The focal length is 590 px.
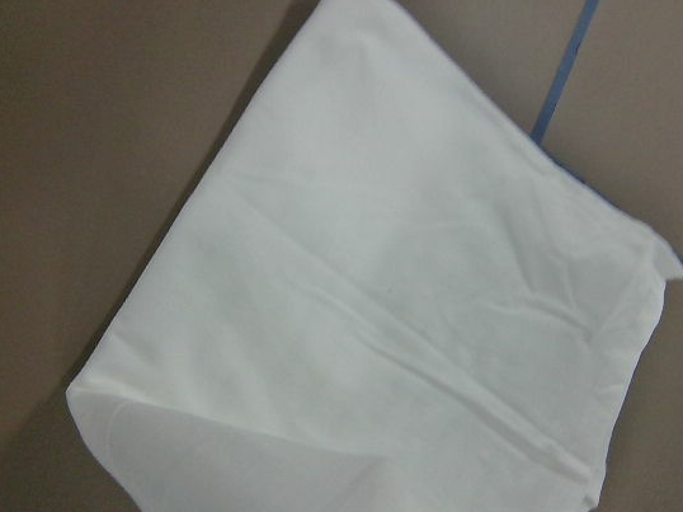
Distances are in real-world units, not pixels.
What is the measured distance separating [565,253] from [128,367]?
306mm

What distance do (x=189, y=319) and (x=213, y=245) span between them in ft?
0.141

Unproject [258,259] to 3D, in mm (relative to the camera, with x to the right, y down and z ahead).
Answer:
(-48, 2, 339)

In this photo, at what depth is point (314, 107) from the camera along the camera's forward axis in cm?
36.1

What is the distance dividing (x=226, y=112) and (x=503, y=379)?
0.826ft

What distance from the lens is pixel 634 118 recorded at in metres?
0.472

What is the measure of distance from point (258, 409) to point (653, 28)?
43.5 centimetres

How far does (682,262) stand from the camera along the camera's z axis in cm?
48.4

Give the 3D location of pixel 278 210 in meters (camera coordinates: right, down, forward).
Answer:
(-0.037, -0.027, 0.347)

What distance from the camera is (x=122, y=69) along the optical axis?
322 mm

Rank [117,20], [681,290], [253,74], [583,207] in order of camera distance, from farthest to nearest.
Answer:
[681,290] > [583,207] > [253,74] > [117,20]

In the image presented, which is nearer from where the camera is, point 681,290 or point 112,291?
point 112,291

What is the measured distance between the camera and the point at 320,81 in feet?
1.191

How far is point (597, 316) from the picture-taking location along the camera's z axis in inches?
17.38

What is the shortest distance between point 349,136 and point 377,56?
0.180ft

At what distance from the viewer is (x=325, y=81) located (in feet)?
1.195

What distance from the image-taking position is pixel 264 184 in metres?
0.345

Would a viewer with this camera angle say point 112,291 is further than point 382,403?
No

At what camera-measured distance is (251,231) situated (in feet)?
1.113

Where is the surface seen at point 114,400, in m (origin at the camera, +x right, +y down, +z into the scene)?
(-0.118, 0.075, 0.306)

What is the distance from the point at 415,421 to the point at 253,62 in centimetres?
24.2

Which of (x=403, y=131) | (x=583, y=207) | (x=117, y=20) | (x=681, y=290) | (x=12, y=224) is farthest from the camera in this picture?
(x=681, y=290)

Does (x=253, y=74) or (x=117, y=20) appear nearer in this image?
(x=117, y=20)
